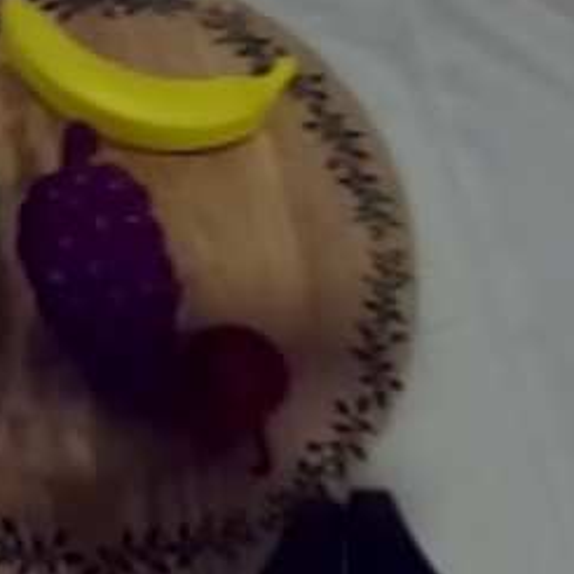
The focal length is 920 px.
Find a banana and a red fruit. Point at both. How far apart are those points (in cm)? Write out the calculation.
Banana: at (153, 113), depth ≈ 38.8 cm
Red fruit: at (230, 376), depth ≈ 36.3 cm
Gap across the image ≈ 12.0 cm
Depth gap = 38.8 - 36.3 = 2.5 cm
Straight-line distance = √(gap across the image² + depth gap²) = √(12.0² + 2.5²) = 12.3 cm
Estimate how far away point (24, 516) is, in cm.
35.6
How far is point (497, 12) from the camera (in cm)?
49.2
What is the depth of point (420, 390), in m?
0.429
